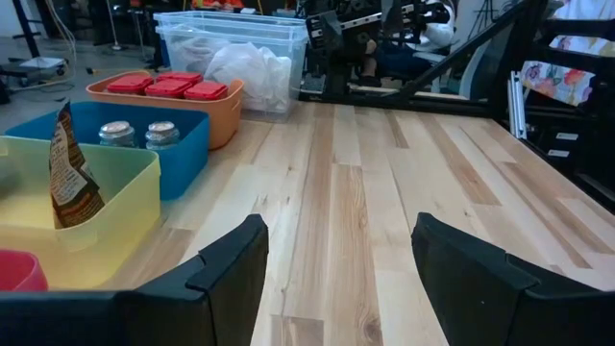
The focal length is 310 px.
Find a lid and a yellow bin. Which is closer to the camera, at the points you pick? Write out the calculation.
Lid: pixel (131, 83), depth ≈ 47.5 cm
Yellow bin: pixel (82, 251), depth ≈ 23.4 cm
Depths: 23.4 < 47.5
Closer to the camera: yellow bin
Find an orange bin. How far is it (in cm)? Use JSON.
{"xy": [223, 109], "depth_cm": 46.4}
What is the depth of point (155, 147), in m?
0.40
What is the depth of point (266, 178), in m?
0.43
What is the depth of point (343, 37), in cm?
55.8
